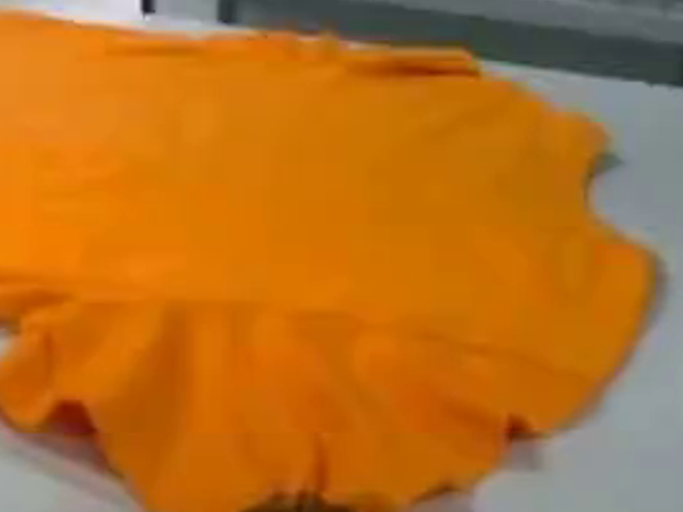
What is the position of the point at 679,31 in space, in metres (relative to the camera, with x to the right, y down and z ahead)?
(0.496, -0.328, 1.324)

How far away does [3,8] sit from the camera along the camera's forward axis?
718mm

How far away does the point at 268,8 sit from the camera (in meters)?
1.746

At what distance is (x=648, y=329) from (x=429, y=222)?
0.111m

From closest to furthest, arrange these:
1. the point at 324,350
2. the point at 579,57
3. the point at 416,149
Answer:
1. the point at 324,350
2. the point at 416,149
3. the point at 579,57

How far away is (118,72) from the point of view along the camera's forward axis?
1.892 feet

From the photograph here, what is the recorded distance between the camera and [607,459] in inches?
10.59

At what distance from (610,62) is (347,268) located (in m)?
1.449

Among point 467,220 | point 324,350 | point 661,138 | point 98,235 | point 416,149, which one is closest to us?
point 324,350

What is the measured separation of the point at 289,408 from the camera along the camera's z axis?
0.266 meters

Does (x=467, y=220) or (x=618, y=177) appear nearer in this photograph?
(x=467, y=220)

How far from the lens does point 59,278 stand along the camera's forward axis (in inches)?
12.74

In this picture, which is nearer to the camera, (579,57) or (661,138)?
(661,138)

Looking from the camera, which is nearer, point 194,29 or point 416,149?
point 416,149

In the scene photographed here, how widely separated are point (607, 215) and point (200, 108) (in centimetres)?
24.8

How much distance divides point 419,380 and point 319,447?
0.051 meters

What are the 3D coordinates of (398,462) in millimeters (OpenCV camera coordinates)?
(17, 62, 250)

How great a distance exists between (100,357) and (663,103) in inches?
20.26

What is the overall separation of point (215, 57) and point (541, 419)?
0.432 metres

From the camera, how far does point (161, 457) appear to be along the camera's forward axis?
0.785 feet

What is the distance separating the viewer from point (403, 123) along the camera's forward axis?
0.540 meters

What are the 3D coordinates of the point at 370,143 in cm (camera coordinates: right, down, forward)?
(1.6, -6.4, 50.1)

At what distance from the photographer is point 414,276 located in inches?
14.16
